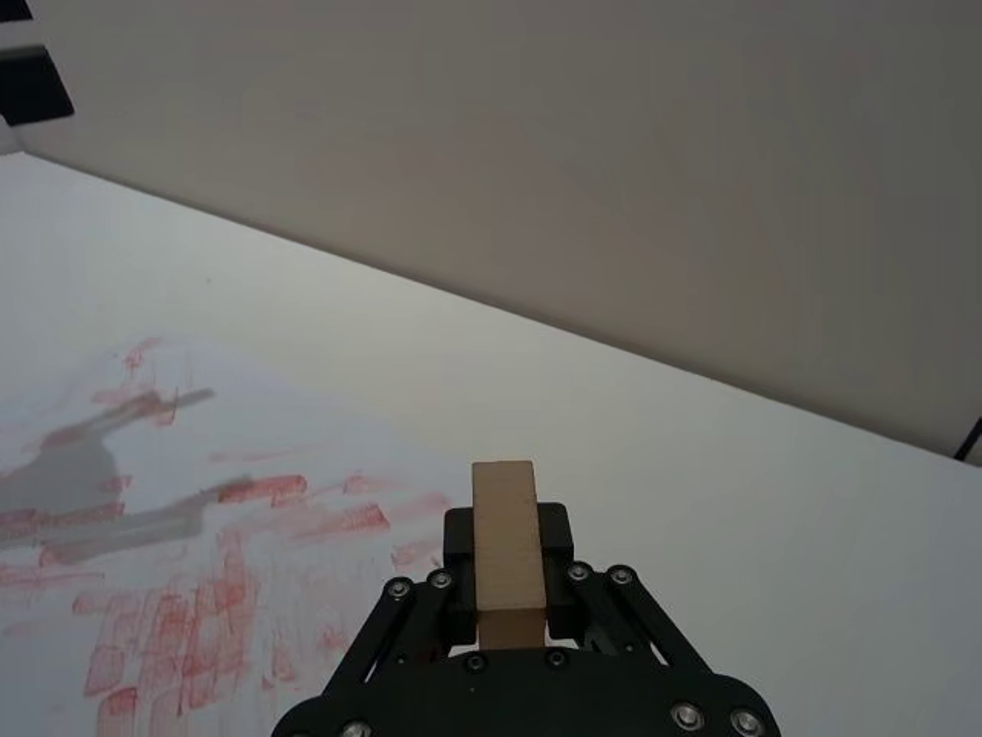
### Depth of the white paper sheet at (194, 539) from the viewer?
27.6 centimetres.

